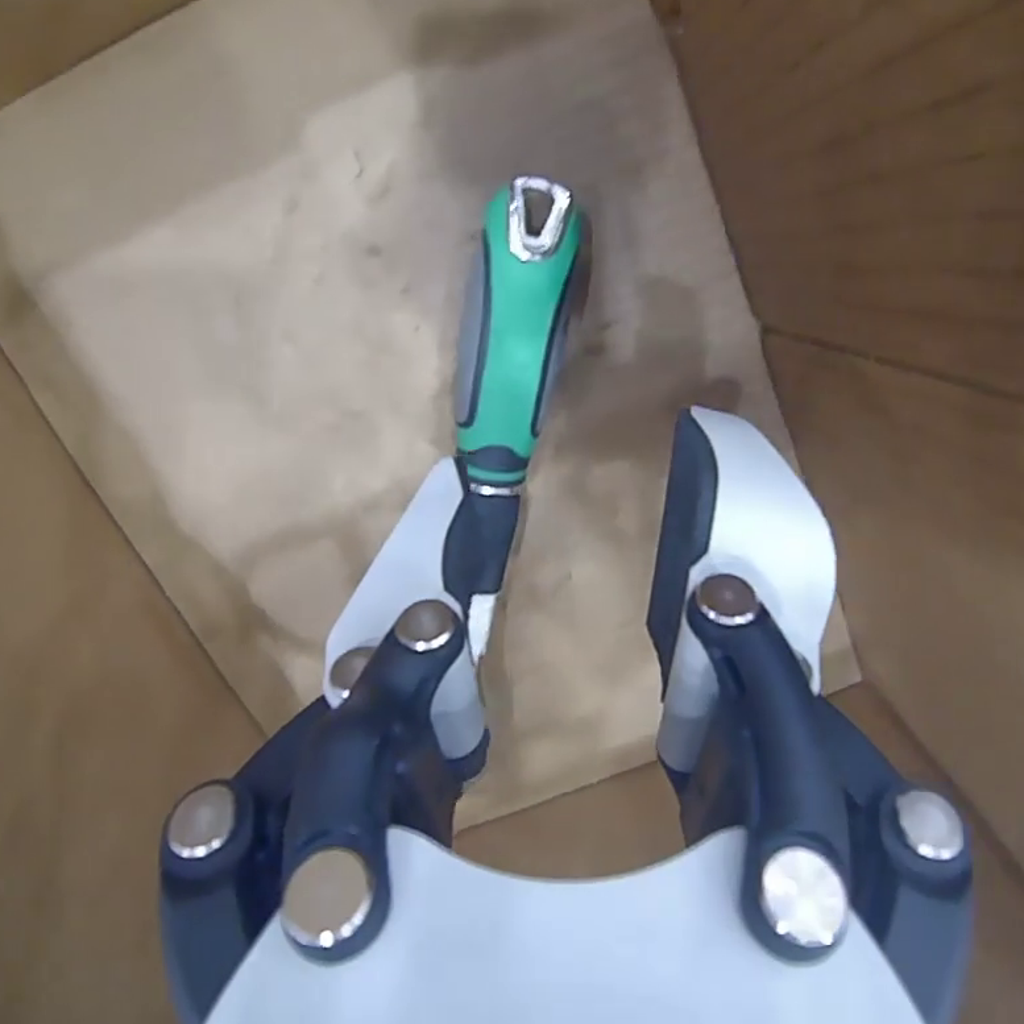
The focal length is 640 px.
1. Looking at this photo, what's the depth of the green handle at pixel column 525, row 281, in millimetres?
Its depth is about 172 mm.
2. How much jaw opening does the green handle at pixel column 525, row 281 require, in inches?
It measures about 1.2 in.
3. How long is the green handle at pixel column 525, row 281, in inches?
close to 3.4 in
